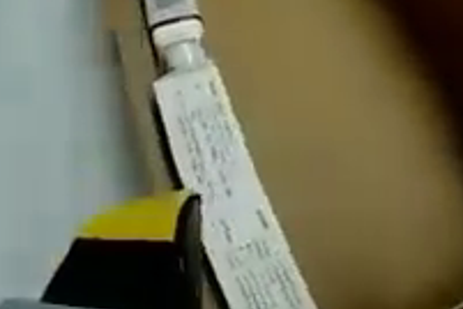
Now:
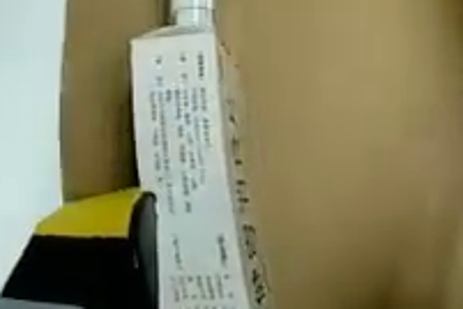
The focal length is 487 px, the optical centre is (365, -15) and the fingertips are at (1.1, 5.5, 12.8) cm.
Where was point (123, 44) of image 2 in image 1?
[143, 91]
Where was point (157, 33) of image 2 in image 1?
[172, 75]
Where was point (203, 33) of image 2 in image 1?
[208, 69]
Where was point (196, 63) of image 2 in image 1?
[209, 88]
